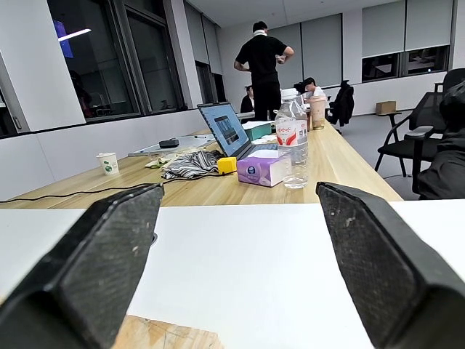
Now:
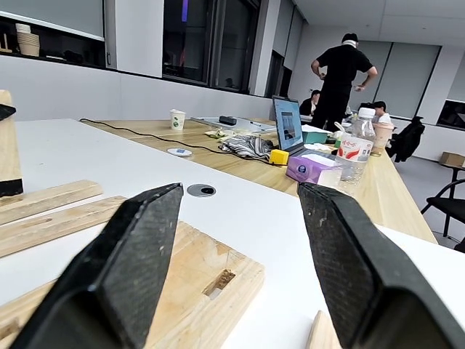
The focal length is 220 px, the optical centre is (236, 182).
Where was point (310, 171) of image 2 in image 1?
[259, 169]
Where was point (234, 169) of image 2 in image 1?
[181, 197]
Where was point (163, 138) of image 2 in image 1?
[93, 190]
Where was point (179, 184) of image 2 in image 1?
moved
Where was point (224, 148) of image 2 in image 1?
[167, 176]
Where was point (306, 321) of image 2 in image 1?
out of view
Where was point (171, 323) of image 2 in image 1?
out of view
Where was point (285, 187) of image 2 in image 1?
[240, 196]
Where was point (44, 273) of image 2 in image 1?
out of view
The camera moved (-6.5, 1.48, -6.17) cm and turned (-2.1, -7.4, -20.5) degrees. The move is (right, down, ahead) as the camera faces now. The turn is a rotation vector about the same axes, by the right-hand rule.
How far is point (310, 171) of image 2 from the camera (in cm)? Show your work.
In image 1: (259, 169)
Lens distortion: small
With the camera's turn undone = (259, 169) rotated by (2.1, 7.4, 20.5) degrees = (292, 175)
Disparity in x = 292 - 310 = -18 px
Pixels from centre = 292 - 236 = 56 px
Depth = (focal length * move right - pixels from centre * move ahead) / disparity = (220 * (-6.5) - 56 * (-6.17)) / (-18) = (-1430 - (-345.52)) / (-18) = -1084.48 / (-18) = 60.2 cm
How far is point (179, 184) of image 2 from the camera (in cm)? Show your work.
In image 1: it moved, so can't triangulate
Depth ≈ 10.0 cm
